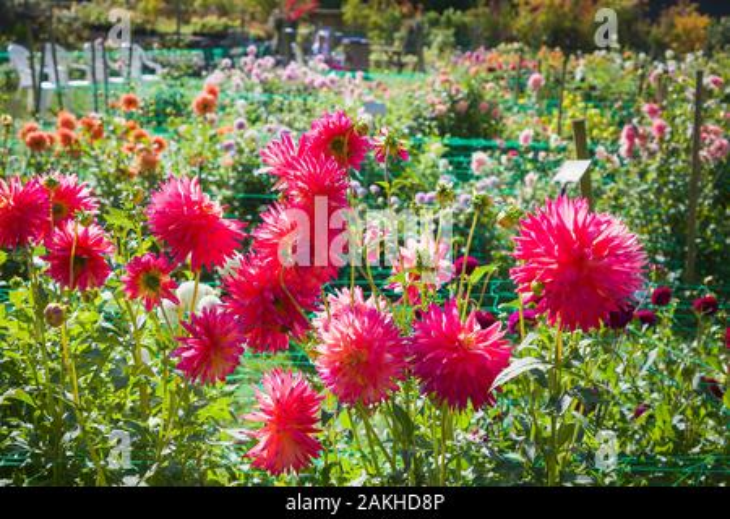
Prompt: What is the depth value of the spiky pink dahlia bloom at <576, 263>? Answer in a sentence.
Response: Measured from the camera, the spiky pink dahlia bloom at <576, 263> is 205 centimeters away.

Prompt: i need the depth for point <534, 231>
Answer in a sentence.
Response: Point <534, 231> lies at roughly 210 centimeters from the camera.

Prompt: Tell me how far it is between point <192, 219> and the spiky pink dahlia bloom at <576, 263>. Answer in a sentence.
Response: The segment joining point <192, 219> and the spiky pink dahlia bloom at <576, 263> has a length of 56 centimeters.

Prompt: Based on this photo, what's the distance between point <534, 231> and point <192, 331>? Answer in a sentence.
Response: The distance from point <534, 231> to point <192, 331> is 52 centimeters.

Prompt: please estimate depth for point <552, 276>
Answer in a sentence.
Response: Point <552, 276> appears at a camera distance of 205 centimeters.

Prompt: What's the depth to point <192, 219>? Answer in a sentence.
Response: Relative to the camera, point <192, 219> sits at a depth of 223 centimeters.

